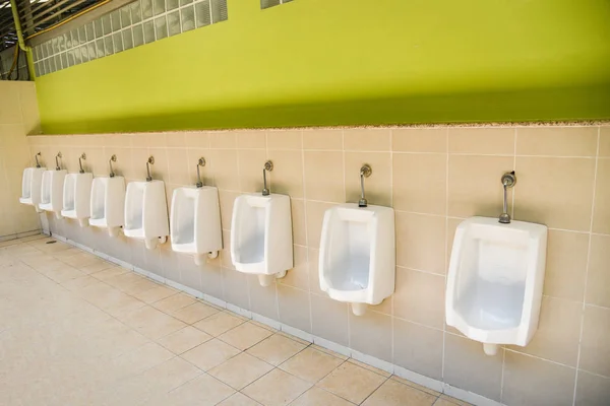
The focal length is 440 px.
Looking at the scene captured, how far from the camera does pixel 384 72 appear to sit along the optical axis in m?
2.05

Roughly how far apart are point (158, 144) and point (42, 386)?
1713 millimetres

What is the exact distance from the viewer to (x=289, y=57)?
95.8 inches

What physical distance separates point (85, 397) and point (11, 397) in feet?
1.24

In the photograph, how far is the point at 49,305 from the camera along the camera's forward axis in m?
3.22

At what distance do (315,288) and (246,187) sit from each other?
74cm

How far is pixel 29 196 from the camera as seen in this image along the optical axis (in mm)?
4840

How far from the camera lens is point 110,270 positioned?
12.8 feet

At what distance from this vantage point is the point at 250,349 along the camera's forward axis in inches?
97.2

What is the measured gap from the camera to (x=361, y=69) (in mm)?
2139

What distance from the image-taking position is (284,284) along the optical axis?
258 cm

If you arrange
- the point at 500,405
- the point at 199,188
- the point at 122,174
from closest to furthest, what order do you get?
1. the point at 500,405
2. the point at 199,188
3. the point at 122,174

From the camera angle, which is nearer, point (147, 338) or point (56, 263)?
point (147, 338)

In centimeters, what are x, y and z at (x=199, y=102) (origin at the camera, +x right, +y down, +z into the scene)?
(-72, -70, 304)

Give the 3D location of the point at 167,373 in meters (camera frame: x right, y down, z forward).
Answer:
(-0.71, 0.88, 2.28)

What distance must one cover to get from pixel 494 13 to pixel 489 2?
49 millimetres

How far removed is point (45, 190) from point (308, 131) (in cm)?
361

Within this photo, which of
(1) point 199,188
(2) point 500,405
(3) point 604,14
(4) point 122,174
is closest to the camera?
(3) point 604,14

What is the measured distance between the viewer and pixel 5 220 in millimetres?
4992

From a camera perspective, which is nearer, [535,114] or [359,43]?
[535,114]

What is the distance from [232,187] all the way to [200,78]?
2.71ft

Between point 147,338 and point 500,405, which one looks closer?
point 500,405

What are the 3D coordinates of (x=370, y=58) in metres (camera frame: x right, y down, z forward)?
(0.31, -0.69, 2.09)
